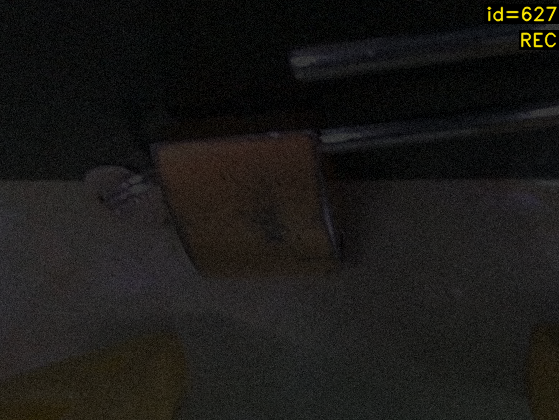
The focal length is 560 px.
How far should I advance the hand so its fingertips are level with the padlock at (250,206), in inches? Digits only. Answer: 0.3
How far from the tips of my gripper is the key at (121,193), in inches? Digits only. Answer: 2.1
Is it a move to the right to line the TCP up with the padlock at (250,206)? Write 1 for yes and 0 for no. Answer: 0
